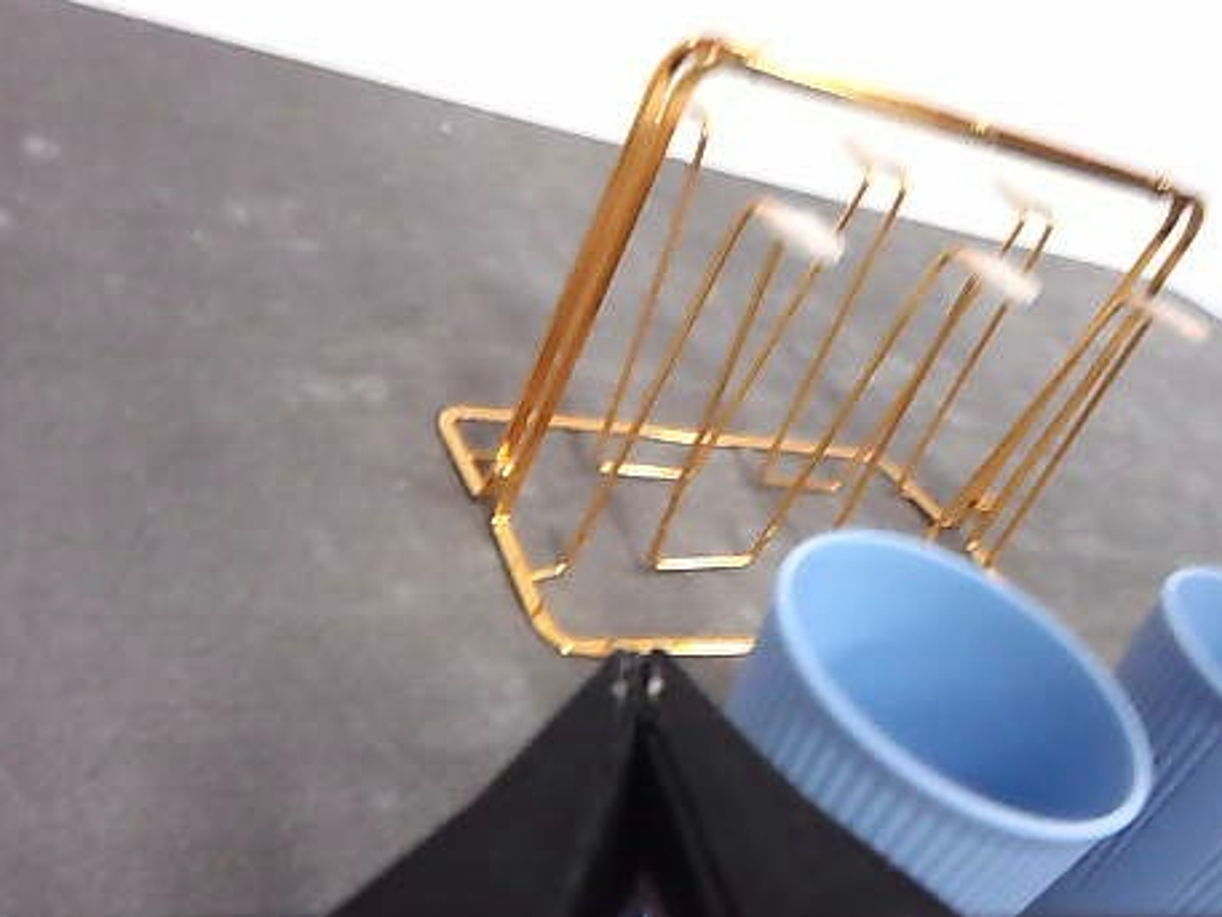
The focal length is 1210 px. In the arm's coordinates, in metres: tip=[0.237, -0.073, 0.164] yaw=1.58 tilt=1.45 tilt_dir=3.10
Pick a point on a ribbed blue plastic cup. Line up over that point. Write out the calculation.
Ribbed blue plastic cup: pixel (913, 691)
Where the gripper would land: below the image
Offset right in the image ≈ 0.101 m
Offset up in the image ≈ 0.127 m
Image right, in the arm's axes = (cos(yaw), sin(yaw)) = (cos(1.58), sin(1.58)) = (-0.009, 1.000)
Image up, in the arm's axes = (-sin(yaw), cos(yaw)) = (-1.000, -0.009)
Move = offset right × image right + offset up × image up = 0.101 × (-0.009, 1.000) + 0.127 × (-1.000, -0.009) = (-0.128, 0.100) m
Goal = tip + move = (0.237, -0.073) + (-0.128, 0.100) = (0.109, 0.027) m
Distance to move = √((-0.128)² + 0.100²) = 0.162 m
Lined up before moving (within 0.02 m)? 0.162 ≥ 0.02, so no
